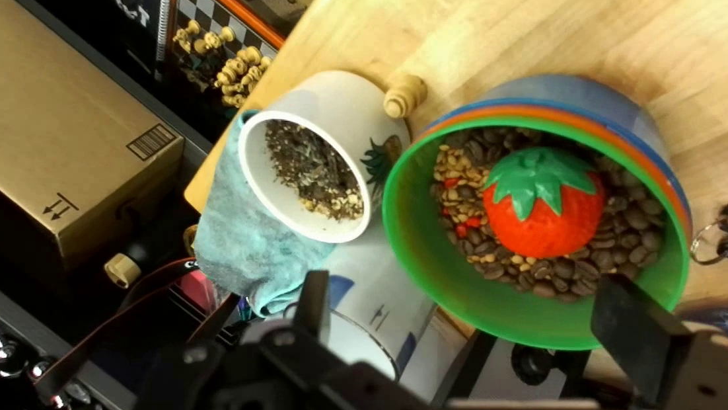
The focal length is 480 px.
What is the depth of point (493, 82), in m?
0.224
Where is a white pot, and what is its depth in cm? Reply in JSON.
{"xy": [334, 102], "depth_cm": 23.6}
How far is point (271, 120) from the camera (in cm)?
25.8
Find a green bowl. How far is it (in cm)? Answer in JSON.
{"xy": [534, 321], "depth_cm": 23.4}
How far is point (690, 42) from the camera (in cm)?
17.6
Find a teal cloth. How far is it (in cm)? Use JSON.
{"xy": [257, 258], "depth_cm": 39.5}
